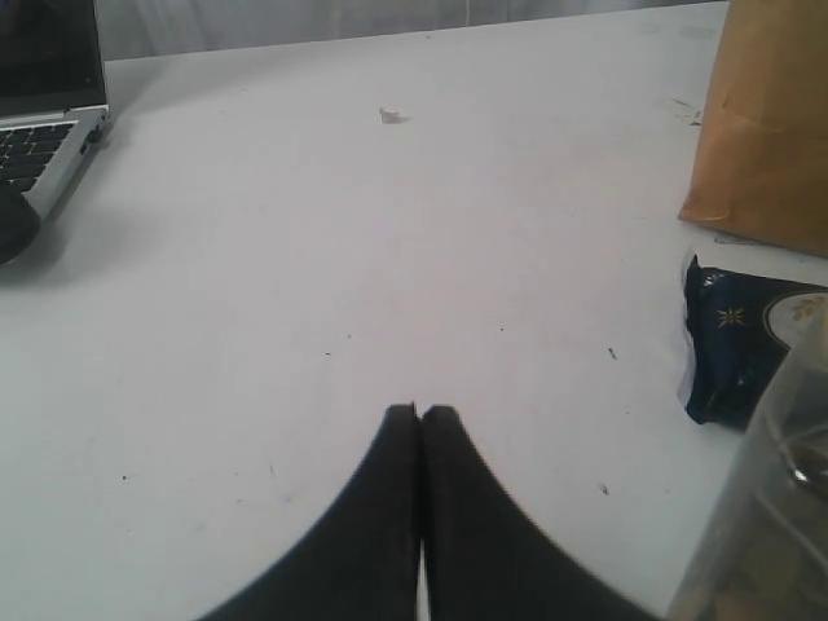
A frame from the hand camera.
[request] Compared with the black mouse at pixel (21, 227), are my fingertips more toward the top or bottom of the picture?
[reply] Bottom
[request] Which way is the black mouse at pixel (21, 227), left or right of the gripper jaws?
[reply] Left
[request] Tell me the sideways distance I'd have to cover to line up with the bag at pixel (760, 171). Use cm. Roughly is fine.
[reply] Right 18 cm
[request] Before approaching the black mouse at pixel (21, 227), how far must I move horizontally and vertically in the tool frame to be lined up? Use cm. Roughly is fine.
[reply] Left 24 cm, down 4 cm
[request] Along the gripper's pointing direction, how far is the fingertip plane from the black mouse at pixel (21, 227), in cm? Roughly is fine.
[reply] 28 cm
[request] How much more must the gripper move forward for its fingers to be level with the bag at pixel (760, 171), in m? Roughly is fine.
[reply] 0.23 m
